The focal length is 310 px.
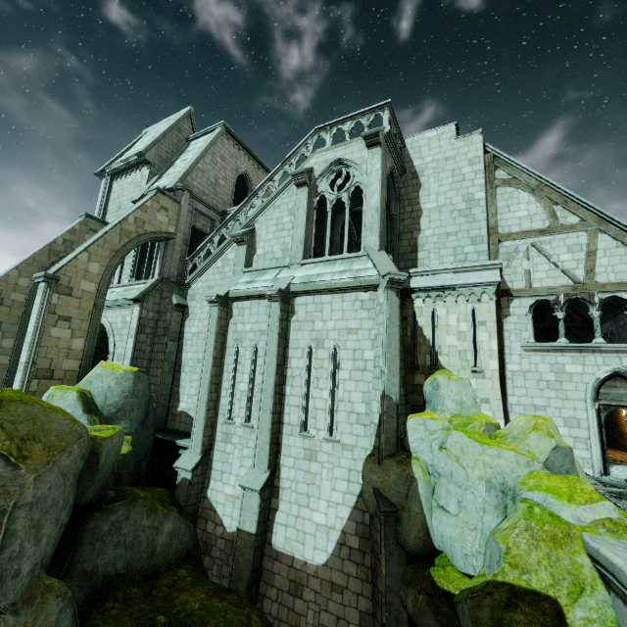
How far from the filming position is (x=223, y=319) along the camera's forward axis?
1317cm

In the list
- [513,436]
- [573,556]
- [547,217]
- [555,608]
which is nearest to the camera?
[555,608]

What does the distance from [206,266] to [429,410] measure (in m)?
12.4

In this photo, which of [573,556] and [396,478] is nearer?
[573,556]

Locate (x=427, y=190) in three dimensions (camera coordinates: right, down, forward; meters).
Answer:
(5.12, -5.52, 14.06)

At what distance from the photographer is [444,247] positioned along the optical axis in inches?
519

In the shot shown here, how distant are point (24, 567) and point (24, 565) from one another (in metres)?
0.06

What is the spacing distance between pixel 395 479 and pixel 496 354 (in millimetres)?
5903

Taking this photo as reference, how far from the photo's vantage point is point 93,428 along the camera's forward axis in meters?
9.01

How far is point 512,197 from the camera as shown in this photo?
12867 mm

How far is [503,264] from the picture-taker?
493 inches

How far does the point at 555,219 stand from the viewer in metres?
11.9

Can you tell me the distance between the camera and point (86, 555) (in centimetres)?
799

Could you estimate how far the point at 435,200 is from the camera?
13789mm

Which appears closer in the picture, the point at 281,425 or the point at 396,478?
the point at 396,478

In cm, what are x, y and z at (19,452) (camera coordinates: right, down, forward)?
(-567, 267, 604)

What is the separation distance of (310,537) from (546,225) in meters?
13.9

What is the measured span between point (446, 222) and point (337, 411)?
9.15 meters

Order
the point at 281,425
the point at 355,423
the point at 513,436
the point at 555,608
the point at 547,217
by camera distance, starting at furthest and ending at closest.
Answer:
1. the point at 547,217
2. the point at 281,425
3. the point at 355,423
4. the point at 513,436
5. the point at 555,608

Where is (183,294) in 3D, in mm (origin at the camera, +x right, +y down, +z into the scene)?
(-6877, -1012, 16609)

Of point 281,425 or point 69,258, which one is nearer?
point 281,425

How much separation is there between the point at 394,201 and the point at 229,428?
12.2 metres

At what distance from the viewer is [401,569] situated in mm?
8047
